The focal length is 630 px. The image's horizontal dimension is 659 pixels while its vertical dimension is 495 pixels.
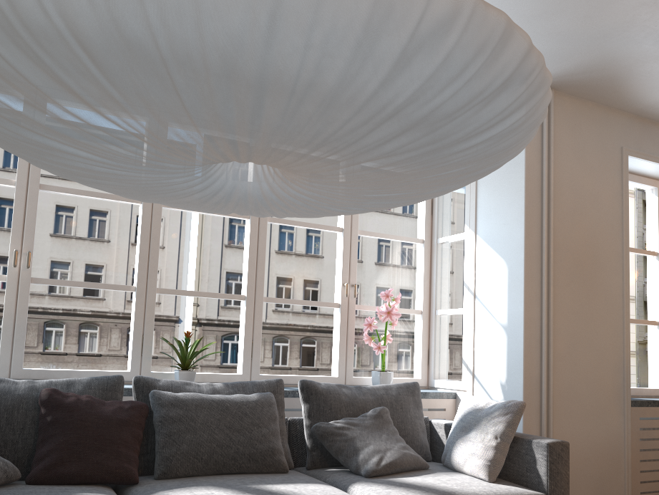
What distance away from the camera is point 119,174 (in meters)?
1.56

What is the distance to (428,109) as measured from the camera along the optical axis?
1219 mm

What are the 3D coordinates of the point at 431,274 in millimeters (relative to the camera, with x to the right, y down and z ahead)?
(763, 204, 4723)

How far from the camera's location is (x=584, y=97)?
4264 millimetres

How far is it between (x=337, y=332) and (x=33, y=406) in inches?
638

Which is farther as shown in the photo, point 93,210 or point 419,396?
point 93,210

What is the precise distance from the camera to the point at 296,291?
54.0 meters

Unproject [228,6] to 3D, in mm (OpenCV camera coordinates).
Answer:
(-153, -364, 983)

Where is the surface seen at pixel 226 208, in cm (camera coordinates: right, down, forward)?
(-31, -12, 191)

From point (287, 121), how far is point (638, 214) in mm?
51877

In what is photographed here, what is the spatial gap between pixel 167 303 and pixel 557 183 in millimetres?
54236

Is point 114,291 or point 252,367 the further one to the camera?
point 114,291

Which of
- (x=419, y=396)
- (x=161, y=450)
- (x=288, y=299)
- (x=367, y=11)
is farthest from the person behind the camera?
(x=288, y=299)

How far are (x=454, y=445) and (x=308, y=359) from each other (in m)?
50.1

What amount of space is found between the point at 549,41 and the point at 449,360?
48.2 metres

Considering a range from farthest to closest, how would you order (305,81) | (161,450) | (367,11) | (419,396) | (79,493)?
(419,396) → (161,450) → (79,493) → (305,81) → (367,11)

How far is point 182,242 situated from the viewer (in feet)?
186

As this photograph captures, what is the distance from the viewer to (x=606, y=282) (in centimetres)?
422

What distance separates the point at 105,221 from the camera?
185 ft

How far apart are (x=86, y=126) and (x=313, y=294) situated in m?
52.8

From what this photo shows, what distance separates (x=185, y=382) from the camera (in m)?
3.25

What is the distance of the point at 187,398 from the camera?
120 inches

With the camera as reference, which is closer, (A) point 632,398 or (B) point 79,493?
(B) point 79,493
